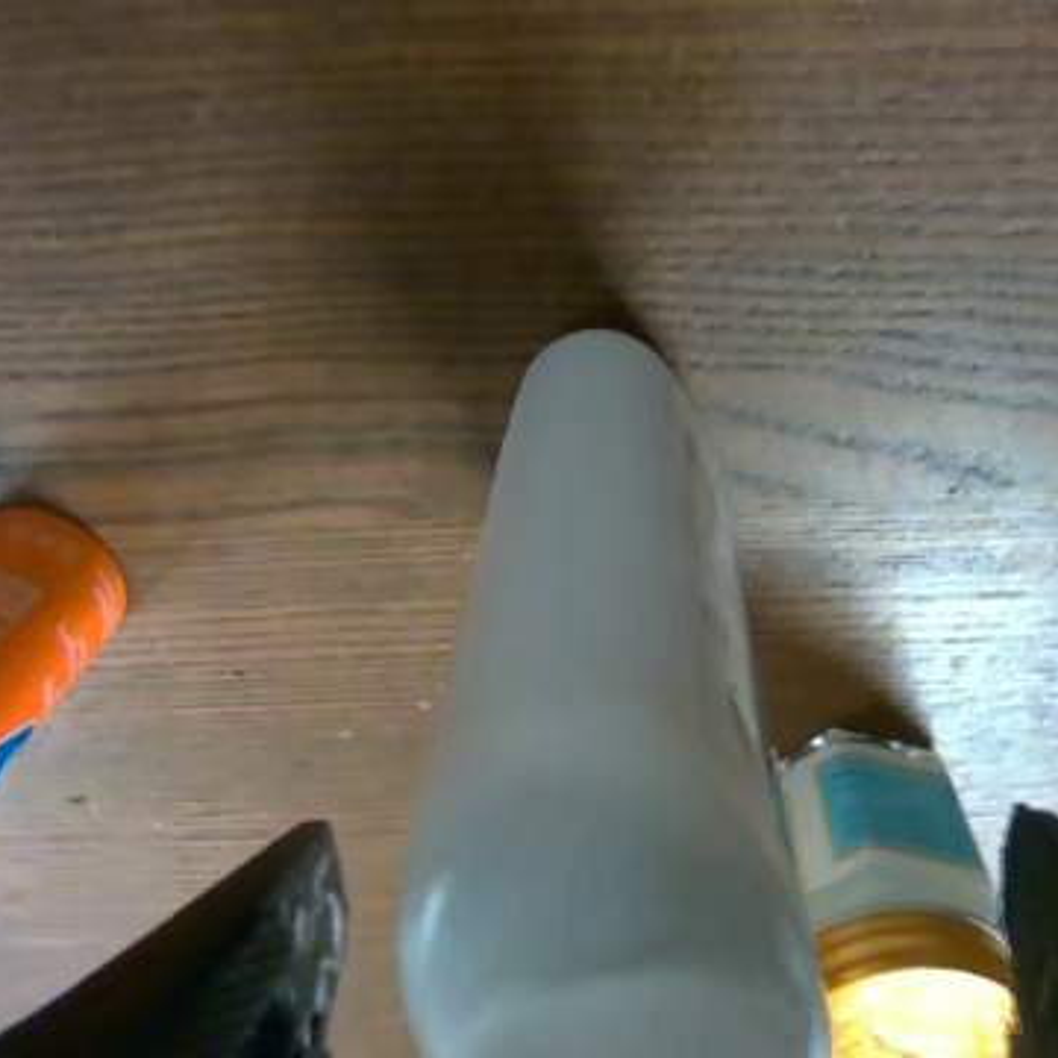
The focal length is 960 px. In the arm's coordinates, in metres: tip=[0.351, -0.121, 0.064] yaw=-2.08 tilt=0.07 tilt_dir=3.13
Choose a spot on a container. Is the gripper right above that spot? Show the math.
Container: at (601, 938)
Going straight down, the gripper lands at: (622, 526)
Error right in the image ≈ -0.003 m
Error up in the image ≈ 0.022 m (measured parallel to the ground, though from here the point appears below the landing spot)
Image right, in the arm's axes = (cos(yaw), sin(yaw)) = (cos(-2.08), sin(-2.08)) = (-0.487, -0.873)
Image up, in the arm's axes = (-sin(yaw), cos(yaw)) = (0.873, -0.487)
Move = error right × image right + error up × image up = -0.003 × (-0.487, -0.873) + 0.022 × (0.873, -0.487) = (0.021, -0.008) m
Target = tip + move = (0.351, -0.121) + (0.021, -0.008) = (0.372, -0.129) m
Length of the move = √(0.021² + (-0.008)²) = 0.022 m
Lined up (within 0.02 m)? 0.022 ≥ 0.02, so no
